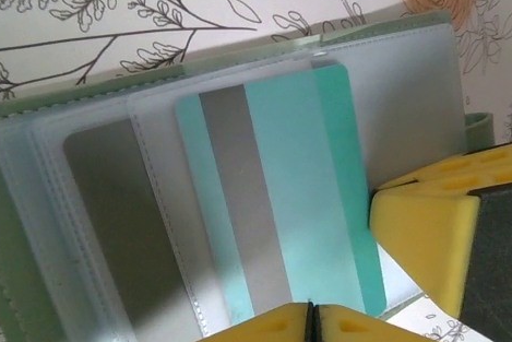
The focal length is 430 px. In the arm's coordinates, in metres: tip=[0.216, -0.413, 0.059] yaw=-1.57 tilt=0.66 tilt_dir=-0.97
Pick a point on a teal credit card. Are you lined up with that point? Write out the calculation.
Teal credit card: at (292, 200)
Spot straight below the gripper: (254, 281)
Offset right in the picture ≈ 0.012 m
Offset up in the picture ≈ 0.022 m
Picture right, in the arm's axes = (cos(yaw), sin(yaw)) = (cos(-1.57), sin(-1.57)) = (0.001, -1.000)
Picture up, in the arm's axes = (-sin(yaw), cos(yaw)) = (1.000, 0.001)
Move = offset right · picture right + offset up · picture up = 0.012 · (0.001, -1.000) + 0.022 · (1.000, 0.001) = (0.022, -0.012) m
New position = tip + move = (0.216, -0.413) + (0.022, -0.012) = (0.238, -0.425) m
Distance to move = √(0.022² + (-0.012)²) = 0.025 m
Lined up (within 0.02 m)? 0.025 ≥ 0.02, so no
